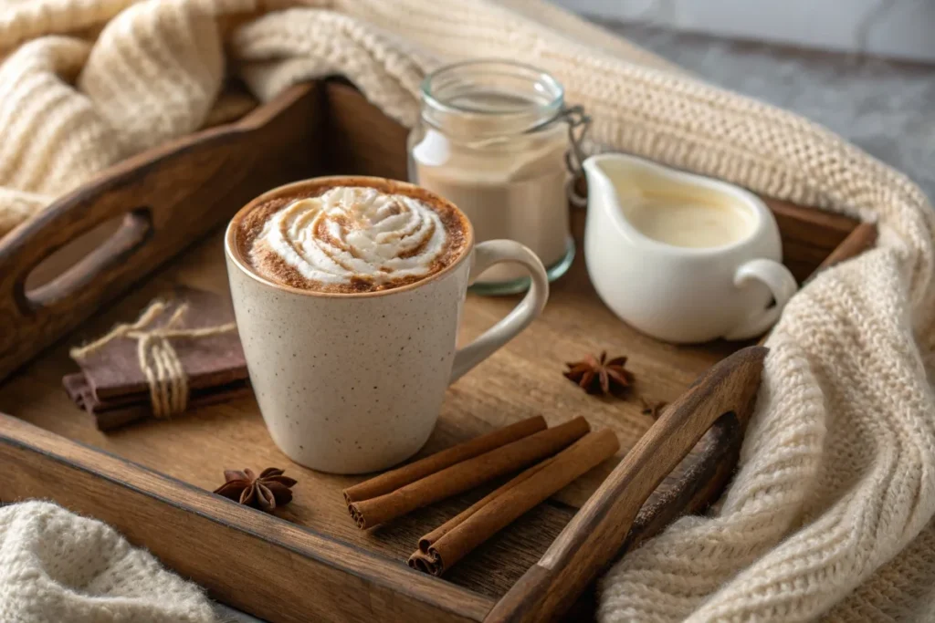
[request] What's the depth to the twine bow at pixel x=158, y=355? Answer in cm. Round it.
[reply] 67 cm
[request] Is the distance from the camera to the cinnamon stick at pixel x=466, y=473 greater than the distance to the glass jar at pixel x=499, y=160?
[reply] no
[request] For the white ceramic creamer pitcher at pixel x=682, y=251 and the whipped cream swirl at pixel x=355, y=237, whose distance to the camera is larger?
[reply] the white ceramic creamer pitcher
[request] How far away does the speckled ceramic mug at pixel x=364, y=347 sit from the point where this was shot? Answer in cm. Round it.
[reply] 59 cm
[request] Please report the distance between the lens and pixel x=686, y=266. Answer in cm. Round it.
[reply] 68 cm
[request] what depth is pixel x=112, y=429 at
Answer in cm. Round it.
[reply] 65 cm
